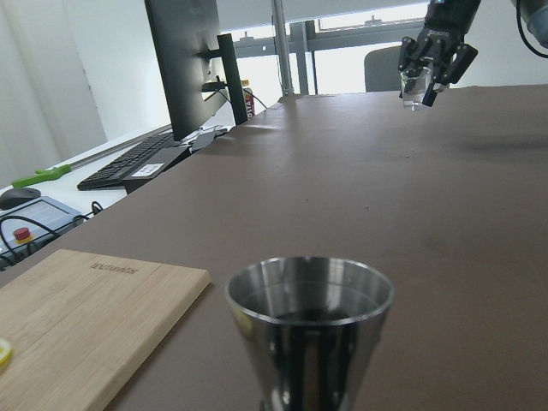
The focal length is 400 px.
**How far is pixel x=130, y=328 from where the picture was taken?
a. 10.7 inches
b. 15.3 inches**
b. 15.3 inches

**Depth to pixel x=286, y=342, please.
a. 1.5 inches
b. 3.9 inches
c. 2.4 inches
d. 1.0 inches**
b. 3.9 inches

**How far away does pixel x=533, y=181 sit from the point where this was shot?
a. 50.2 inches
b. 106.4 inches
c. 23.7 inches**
c. 23.7 inches

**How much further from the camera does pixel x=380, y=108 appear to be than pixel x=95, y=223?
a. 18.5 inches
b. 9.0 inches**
a. 18.5 inches

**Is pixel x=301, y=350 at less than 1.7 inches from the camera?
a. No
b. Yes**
a. No

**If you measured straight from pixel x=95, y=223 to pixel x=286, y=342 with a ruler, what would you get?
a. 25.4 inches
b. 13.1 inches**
a. 25.4 inches

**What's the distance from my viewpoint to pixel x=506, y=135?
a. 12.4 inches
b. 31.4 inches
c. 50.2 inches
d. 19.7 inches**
b. 31.4 inches

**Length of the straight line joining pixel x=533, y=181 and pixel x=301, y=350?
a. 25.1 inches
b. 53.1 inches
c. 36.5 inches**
a. 25.1 inches

